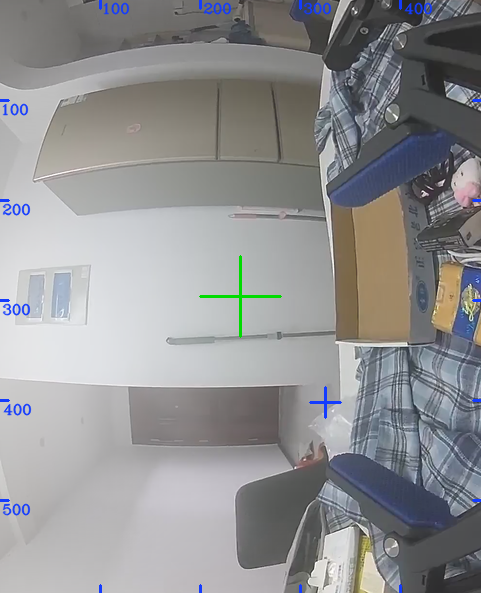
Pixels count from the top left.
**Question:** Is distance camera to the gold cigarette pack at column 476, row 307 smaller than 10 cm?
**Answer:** no

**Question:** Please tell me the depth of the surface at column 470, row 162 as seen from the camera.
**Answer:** About 17.3 cm.

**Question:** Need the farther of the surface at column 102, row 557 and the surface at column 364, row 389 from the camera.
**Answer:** That's the surface at column 102, row 557.

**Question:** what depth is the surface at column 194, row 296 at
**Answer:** The surface at column 194, row 296 sits about 148.3 cm away.

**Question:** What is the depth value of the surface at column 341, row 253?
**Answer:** 44.3 cm or so.

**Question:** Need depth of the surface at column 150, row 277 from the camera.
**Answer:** Somewhere near 148.3 cm.

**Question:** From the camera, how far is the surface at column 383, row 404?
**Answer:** About 29.9 cm from the camera.

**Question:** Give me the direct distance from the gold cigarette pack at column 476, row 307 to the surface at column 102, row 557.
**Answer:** Estimated: 231.7 cm.

